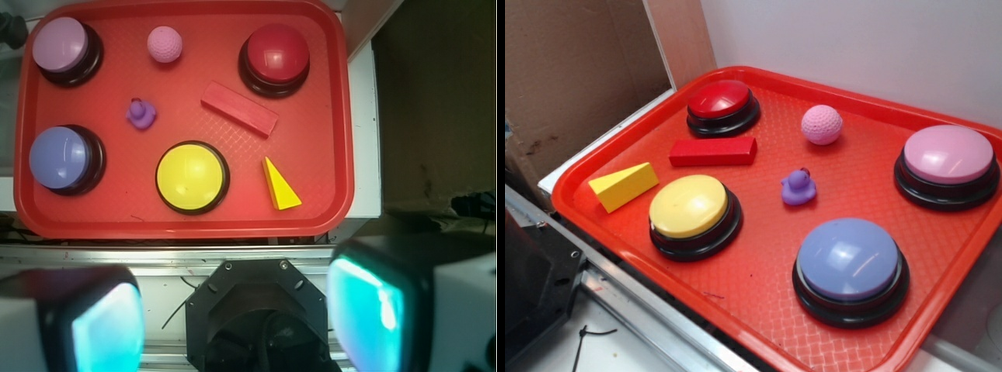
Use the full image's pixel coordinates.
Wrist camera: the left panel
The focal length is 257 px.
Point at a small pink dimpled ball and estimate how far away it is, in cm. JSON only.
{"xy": [164, 43], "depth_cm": 27.8}
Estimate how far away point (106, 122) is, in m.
0.305
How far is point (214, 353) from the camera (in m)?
0.215
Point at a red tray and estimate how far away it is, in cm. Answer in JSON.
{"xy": [326, 201], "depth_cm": 30.8}
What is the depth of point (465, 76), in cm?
23.0
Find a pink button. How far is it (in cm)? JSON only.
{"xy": [64, 49], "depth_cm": 27.7}
